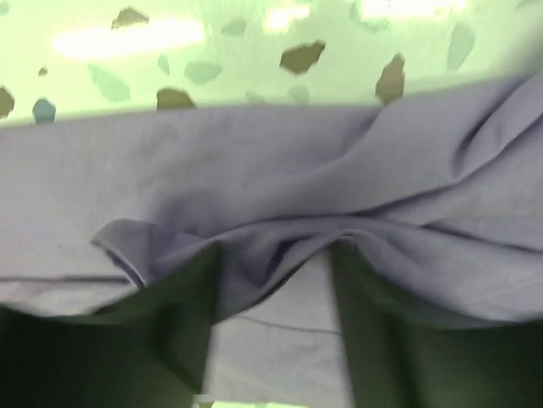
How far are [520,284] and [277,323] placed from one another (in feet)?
0.41

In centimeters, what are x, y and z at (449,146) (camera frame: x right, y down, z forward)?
(6.6, -2.4, 12.8)

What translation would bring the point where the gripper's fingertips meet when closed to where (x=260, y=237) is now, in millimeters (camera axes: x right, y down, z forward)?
(-7, -5, 5)

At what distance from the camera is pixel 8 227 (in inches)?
7.76

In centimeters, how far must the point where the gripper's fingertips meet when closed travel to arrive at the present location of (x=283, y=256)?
1.0

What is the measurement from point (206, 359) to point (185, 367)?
30 mm

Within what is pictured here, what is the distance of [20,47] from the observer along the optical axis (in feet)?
0.50

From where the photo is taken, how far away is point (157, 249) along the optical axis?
0.530ft

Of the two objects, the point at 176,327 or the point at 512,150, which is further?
the point at 512,150

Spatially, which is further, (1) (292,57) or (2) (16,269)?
(2) (16,269)

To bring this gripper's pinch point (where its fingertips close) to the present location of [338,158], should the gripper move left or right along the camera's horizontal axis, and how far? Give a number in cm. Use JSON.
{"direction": "right", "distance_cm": 2.7}

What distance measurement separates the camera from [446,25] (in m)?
0.13

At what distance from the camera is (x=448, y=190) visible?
5.41 inches

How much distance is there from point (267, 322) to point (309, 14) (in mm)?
158

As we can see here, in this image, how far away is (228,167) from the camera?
0.16 meters

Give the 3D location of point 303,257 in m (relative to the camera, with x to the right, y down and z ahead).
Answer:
(0.011, 0.022, 0.153)

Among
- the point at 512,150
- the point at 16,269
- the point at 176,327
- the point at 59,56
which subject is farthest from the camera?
the point at 16,269

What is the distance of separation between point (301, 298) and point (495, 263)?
0.309ft

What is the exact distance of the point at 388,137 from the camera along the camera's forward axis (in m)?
0.13

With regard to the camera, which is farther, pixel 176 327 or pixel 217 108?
pixel 217 108

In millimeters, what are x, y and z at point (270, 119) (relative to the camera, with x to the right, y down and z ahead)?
(-4, -40, 151)

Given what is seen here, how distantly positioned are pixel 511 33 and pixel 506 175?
5.5cm

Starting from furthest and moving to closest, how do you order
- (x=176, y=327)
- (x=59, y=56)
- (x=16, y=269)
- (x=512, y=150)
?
(x=16, y=269), (x=59, y=56), (x=512, y=150), (x=176, y=327)

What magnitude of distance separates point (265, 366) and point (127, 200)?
0.430 feet

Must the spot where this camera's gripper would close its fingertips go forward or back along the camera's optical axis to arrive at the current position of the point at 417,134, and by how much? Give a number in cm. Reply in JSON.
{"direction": "back", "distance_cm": 2.0}

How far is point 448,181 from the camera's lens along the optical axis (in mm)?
130

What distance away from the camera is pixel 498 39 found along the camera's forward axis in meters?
0.13
